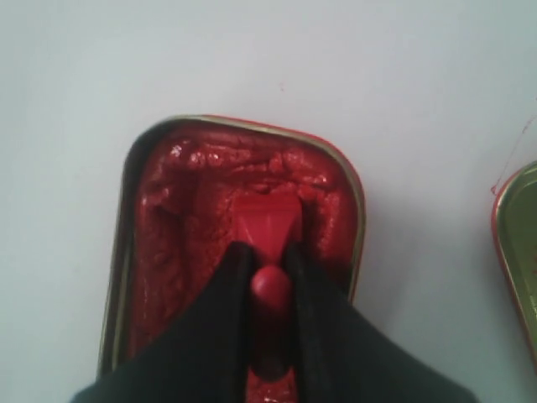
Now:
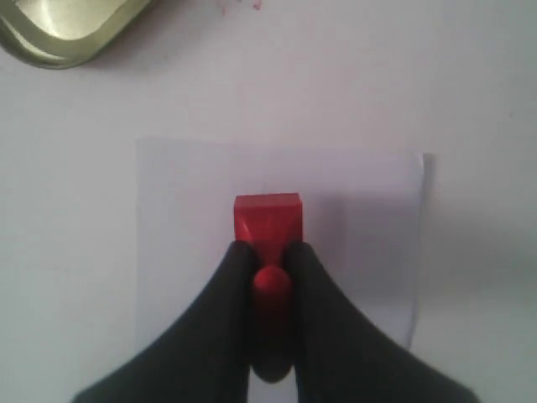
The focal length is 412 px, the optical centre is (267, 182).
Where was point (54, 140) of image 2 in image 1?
out of view
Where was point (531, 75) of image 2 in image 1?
out of view
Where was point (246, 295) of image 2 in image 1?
on the gripper
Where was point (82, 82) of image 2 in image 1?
out of view
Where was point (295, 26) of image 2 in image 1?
out of view
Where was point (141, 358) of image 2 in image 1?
on the gripper
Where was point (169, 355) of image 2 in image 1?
on the gripper
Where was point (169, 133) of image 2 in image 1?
out of view
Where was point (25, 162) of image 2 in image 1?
out of view
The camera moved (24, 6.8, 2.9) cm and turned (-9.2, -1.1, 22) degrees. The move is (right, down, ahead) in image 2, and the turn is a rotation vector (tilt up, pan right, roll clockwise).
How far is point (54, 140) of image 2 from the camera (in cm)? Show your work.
Match in image 1: out of view, so can't triangulate
Depth by eye ≈ 16.4 cm
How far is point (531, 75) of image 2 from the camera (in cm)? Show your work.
Match in image 1: out of view, so can't triangulate
Depth by eye ≈ 15.6 cm
